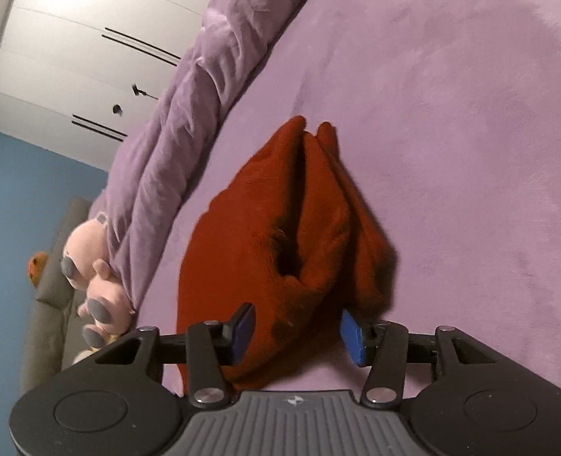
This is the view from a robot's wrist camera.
Q1. Which is nearer to us in this shot, the surface at [526, 266] or the surface at [394, 146]? Tell me briefly.
A1. The surface at [526, 266] is nearer.

Q2. Between the surface at [156, 15] and the surface at [391, 278], what's closest to the camera? Tell me briefly.
A2. The surface at [391, 278] is closer to the camera.

Q3. Depth to the surface at [102, 383], please. Tell me briefly.
A3. Looks like 5.3 centimeters.

Q4. Does the surface at [320, 258] lie beyond 9 centimeters of the camera?
A4. Yes.

Q5. Find the depth of the surface at [460, 96]. Tell me briefly.
A5. About 13.9 centimeters.

